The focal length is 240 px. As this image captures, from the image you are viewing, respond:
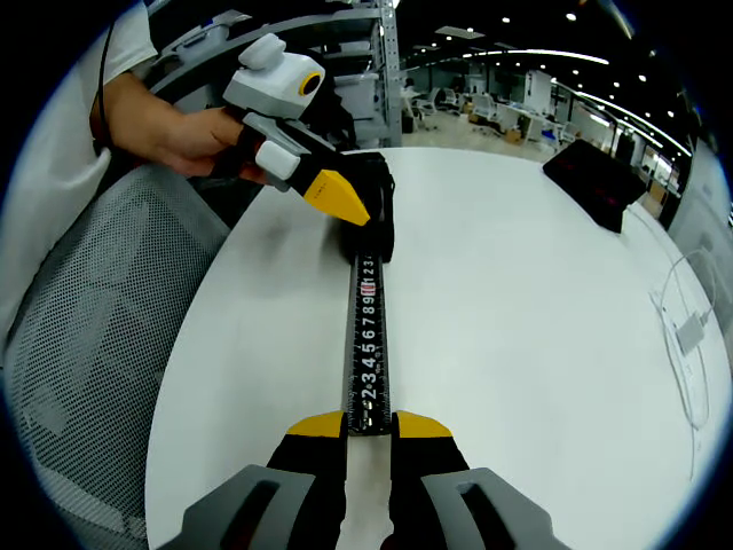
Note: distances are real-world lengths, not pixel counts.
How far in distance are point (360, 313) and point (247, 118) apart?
178 mm

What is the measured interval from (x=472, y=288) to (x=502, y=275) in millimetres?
38

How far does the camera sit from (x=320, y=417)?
0.092m

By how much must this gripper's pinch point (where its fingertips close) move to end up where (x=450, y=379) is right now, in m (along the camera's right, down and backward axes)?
(0.049, -0.003, -0.020)

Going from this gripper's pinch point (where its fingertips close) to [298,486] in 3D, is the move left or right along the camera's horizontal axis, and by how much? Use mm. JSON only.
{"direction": "left", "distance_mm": 24}

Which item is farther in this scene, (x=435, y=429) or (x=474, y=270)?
(x=474, y=270)

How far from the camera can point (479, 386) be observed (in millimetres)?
139

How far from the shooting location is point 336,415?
9.5 cm

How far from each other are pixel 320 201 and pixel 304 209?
0.527 ft

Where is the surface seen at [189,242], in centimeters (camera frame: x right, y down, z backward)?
(-23.3, -6.2, -24.5)

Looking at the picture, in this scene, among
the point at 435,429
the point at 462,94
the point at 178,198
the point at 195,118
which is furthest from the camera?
the point at 462,94

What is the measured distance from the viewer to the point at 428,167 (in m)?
0.384

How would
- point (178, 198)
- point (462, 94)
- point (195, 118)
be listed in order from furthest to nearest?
1. point (462, 94)
2. point (178, 198)
3. point (195, 118)

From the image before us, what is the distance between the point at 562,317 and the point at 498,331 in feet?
0.236

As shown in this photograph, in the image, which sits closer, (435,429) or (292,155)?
(435,429)

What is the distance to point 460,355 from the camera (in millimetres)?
156

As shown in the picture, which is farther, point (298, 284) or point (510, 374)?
point (298, 284)

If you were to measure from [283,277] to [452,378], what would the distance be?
17.3 centimetres

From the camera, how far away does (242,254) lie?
25.7 centimetres

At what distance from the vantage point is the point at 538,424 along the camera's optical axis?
11.2 cm

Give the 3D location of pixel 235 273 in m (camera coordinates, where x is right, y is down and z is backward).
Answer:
(-0.147, -0.019, -0.235)

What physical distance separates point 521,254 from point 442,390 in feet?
0.564

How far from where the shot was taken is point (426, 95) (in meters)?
3.883

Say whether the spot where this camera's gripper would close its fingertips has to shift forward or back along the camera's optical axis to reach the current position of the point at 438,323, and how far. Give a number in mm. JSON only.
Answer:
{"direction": "forward", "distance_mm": 51}

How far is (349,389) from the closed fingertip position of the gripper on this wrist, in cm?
1.7

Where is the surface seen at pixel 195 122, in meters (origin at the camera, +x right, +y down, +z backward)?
(-0.160, -0.154, -0.136)

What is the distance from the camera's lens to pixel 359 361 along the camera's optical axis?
14.4 centimetres
